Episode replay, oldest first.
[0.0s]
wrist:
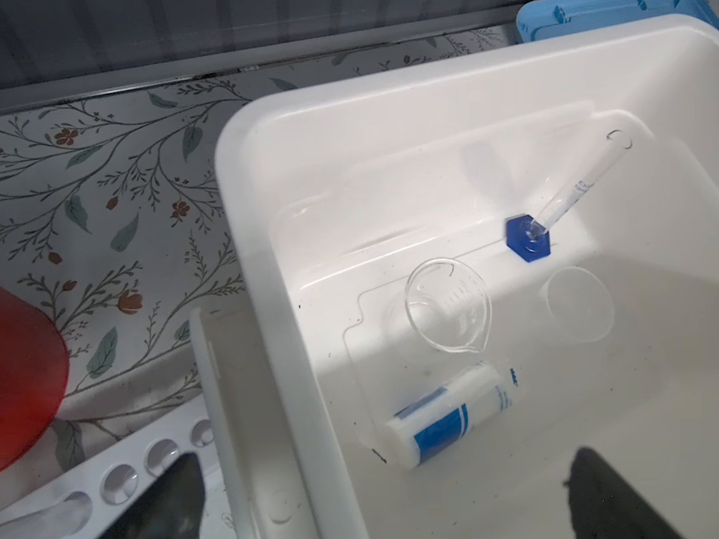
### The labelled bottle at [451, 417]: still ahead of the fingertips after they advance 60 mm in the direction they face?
yes

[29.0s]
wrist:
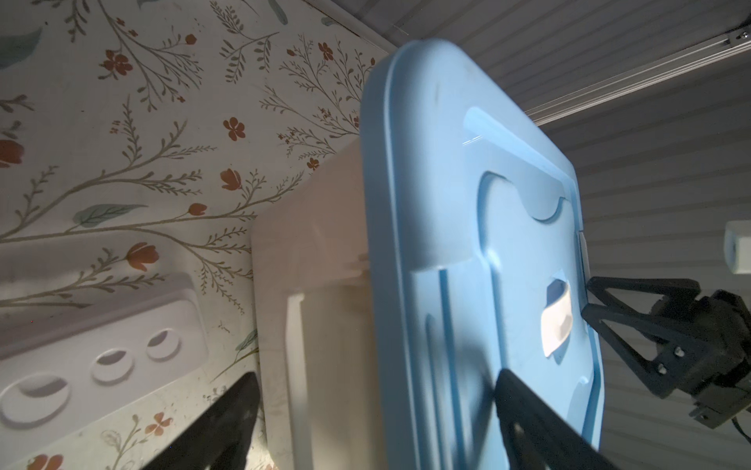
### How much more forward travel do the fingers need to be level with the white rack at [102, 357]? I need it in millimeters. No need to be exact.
21 mm along the approach axis.

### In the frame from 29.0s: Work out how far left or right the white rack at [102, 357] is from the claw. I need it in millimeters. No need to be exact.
119 mm to the left, approximately.

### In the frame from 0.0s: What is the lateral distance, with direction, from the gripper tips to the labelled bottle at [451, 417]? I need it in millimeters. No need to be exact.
45 mm to the right, more or less.

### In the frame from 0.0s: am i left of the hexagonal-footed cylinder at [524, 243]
yes

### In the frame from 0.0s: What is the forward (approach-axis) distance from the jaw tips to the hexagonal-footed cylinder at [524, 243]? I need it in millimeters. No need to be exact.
It's 274 mm.

